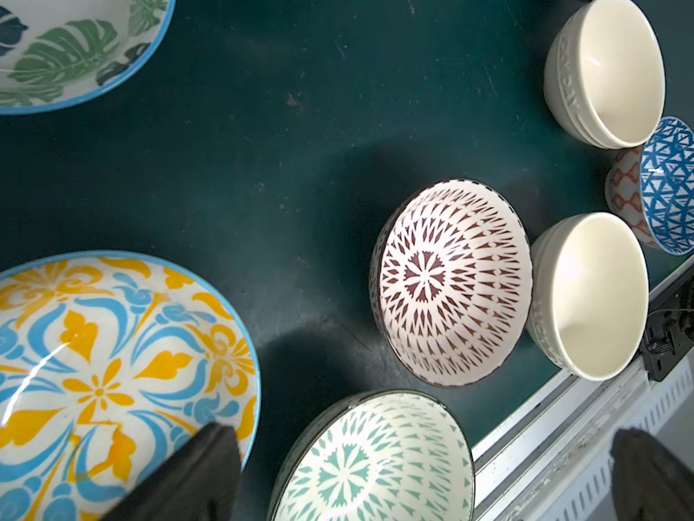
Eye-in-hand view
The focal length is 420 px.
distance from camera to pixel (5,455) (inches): 8
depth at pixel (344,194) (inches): 11
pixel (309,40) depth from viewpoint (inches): 10
